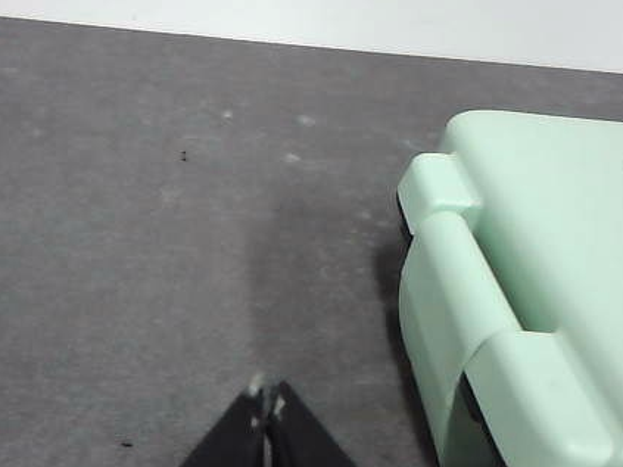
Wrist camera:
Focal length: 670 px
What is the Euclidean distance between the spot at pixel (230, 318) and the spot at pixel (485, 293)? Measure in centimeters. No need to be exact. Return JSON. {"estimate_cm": 13}
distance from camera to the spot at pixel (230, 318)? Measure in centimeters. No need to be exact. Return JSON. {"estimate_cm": 31}
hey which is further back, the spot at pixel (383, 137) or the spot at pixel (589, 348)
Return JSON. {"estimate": "spot at pixel (383, 137)"}
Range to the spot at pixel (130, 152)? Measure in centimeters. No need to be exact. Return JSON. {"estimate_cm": 44}
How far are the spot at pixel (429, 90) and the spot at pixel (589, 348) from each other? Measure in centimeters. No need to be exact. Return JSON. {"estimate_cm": 45}
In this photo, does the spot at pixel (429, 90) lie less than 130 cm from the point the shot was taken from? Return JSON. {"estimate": true}
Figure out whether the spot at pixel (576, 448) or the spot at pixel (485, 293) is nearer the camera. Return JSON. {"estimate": "spot at pixel (576, 448)"}
